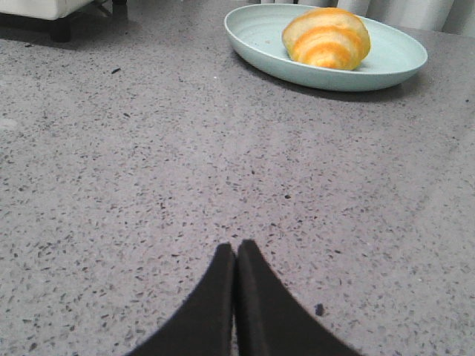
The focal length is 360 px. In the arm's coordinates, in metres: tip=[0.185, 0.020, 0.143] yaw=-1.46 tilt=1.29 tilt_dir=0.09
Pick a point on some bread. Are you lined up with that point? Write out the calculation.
Bread: pixel (329, 37)
Spot straight below the gripper: (235, 333)
Error right in the picture: about 0.082 m
Error up in the picture: about 0.249 m
Picture right, in the arm's axes = (cos(yaw), sin(yaw)) = (cos(-1.46), sin(-1.46)) = (0.111, -0.994)
Picture up, in the arm's axes = (-sin(yaw), cos(yaw)) = (0.994, 0.111)
Move = error right * picture right + error up * picture up = 0.082 * (0.111, -0.994) + 0.249 * (0.994, 0.111) = (0.257, -0.054) m
New position = tip + move = (0.185, 0.020) + (0.257, -0.054) = (0.442, -0.034) m
Length of the move = sqrt(0.257^2 + (-0.054)^2) = 0.263 m
Lined up (within 0.02 m)? 0.263 >= 0.02, so no
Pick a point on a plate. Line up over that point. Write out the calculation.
Plate: pixel (254, 26)
Spot straight below the gripper: (235, 333)
Error right in the picture: about 0.025 m
Error up in the picture: about 0.360 m
Picture right, in the arm's axes = (cos(yaw), sin(yaw)) = (cos(-1.46), sin(-1.46)) = (0.111, -0.994)
Picture up, in the arm's axes = (-sin(yaw), cos(yaw)) = (0.994, 0.111)
Move = error right * picture right + error up * picture up = 0.025 * (0.111, -0.994) + 0.360 * (0.994, 0.111) = (0.361, 0.015) m
New position = tip + move = (0.185, 0.020) + (0.361, 0.015) = (0.546, 0.035) m
Length of the move = sqrt(0.361^2 + 0.015^2) = 0.361 m
Lined up before moving (within 0.02 m)? 0.361 >= 0.02, so no
